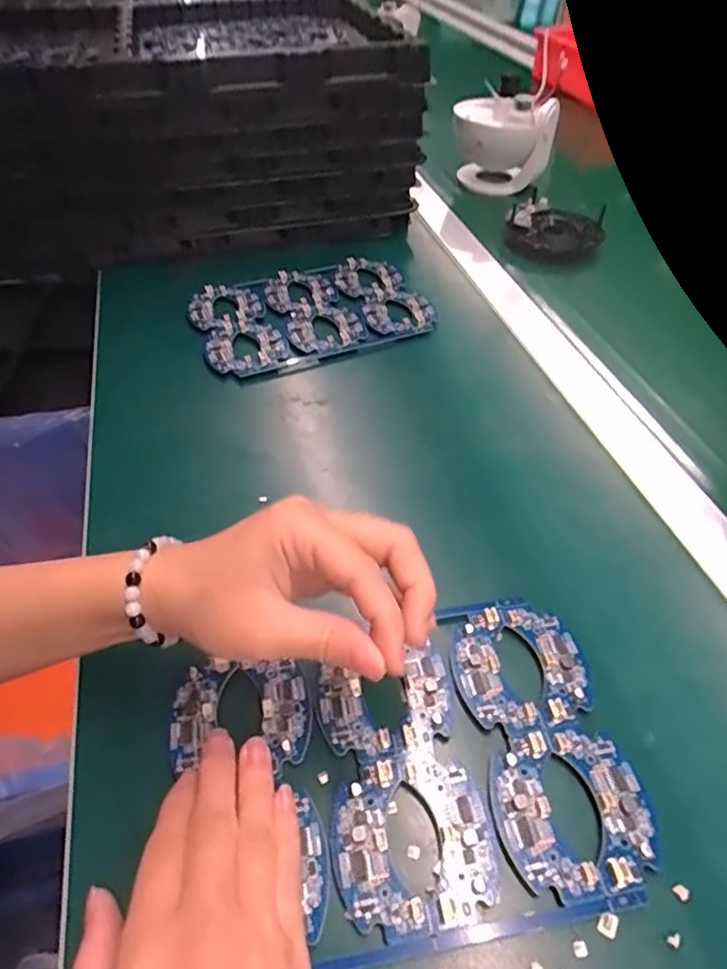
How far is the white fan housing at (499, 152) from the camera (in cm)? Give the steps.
Edges: (452, 119), (559, 119)
Actual span ~ 13.3 cm
Span in the image = 559 - 452 = 107 px
Focal length ~ 580 px
Depth = focal length * actual span / span in the image = 580 * 13.3 / 107 = 72.1 cm
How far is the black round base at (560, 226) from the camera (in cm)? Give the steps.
Edges: (506, 216), (604, 240)
Actual span ~ 11.0 cm
Span in the image = sqrt((604 - 506)**2 + (240 - 216)**2) = 101 px
Depth = focal length * actual span / span in the image = 580 * 11.0 / 101 = 63.2 cm
